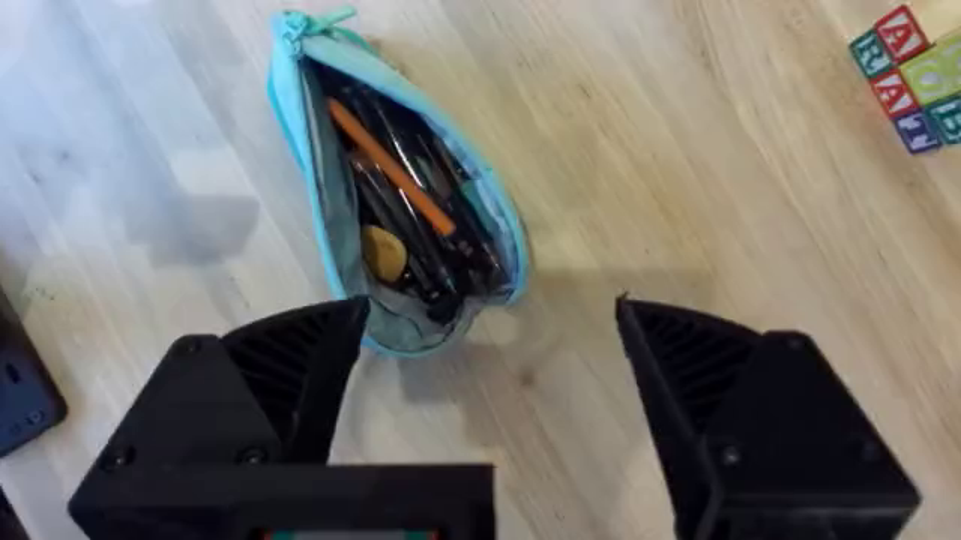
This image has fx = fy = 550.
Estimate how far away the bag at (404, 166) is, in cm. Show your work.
Physical span ≈ 9.1 cm
Edge pixels: (310, 197), (470, 146)
Span in the image = √((470 - 310)² + (197 - 146)²) = 168 px
Depth = focal length · physical span / span in the image = 550 · 9.1 / 168 = 29.8 cm
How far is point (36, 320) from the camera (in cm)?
39.6
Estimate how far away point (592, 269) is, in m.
0.385
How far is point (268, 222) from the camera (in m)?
0.392
